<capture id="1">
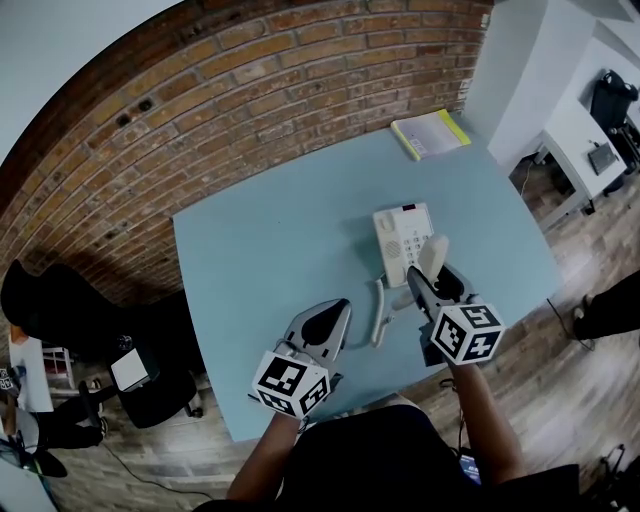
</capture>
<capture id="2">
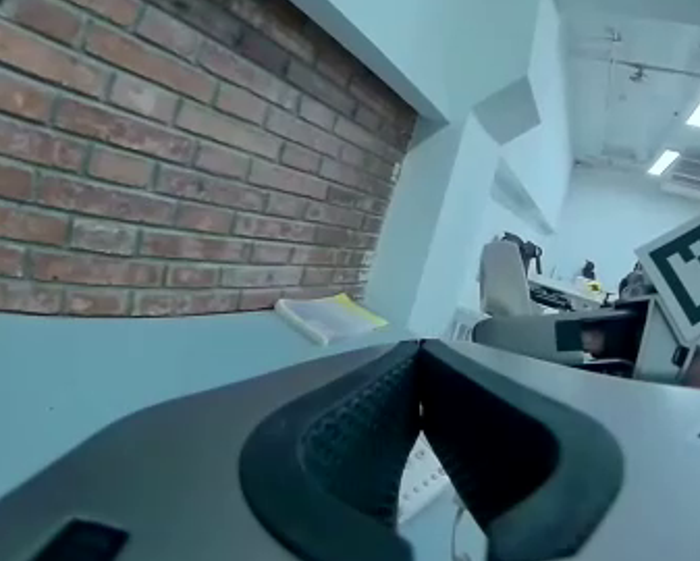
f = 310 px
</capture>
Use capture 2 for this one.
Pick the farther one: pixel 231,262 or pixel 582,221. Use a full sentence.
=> From the camera's viewpoint, the farther of pixel 231,262 and pixel 582,221 is pixel 582,221.
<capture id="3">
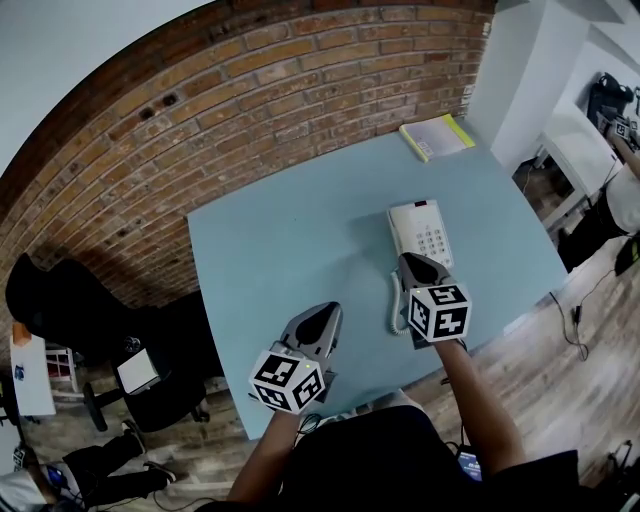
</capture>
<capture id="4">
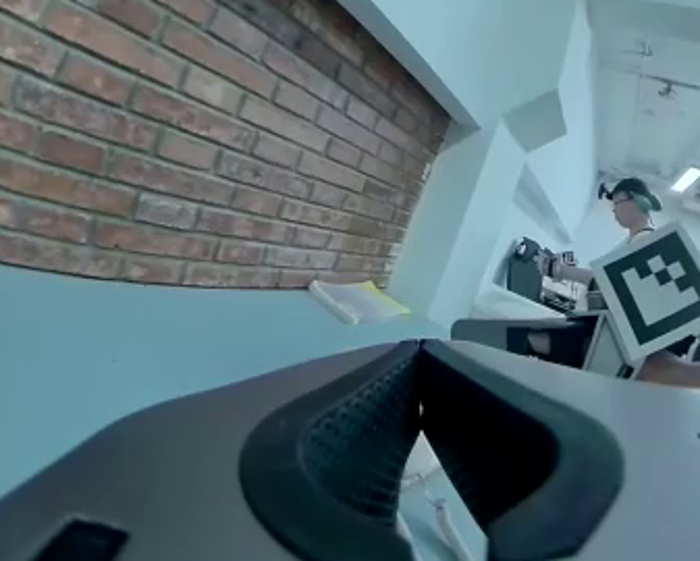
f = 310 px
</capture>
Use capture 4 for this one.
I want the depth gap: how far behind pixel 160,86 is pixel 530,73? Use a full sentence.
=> The distance from the camera to pixel 530,73 exceeds that to pixel 160,86 by 340 millimeters.
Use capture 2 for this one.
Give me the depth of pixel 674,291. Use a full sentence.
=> Measured from the camera, pixel 674,291 is 126 millimeters away.
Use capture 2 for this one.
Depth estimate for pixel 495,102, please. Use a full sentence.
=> The range from the camera to pixel 495,102 is 839 millimeters.
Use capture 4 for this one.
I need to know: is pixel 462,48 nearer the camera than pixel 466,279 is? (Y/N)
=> Y
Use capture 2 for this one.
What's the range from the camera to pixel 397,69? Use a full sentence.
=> Pixel 397,69 has a depth from the camera of 630 millimeters.
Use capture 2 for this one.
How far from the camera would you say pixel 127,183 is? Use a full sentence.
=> Pixel 127,183 is at a depth of 483 millimeters.
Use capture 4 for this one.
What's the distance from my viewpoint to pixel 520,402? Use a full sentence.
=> The camera is separated from pixel 520,402 by 72 millimeters.
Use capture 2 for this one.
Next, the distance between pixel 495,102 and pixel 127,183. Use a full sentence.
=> The distance of pixel 495,102 from pixel 127,183 is about 1022 millimeters.
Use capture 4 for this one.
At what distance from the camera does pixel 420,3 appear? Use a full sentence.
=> Measured from the camera, pixel 420,3 is 508 millimeters away.
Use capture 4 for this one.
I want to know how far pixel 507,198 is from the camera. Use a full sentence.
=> From where the picture was taken, pixel 507,198 is about 1198 millimeters away.
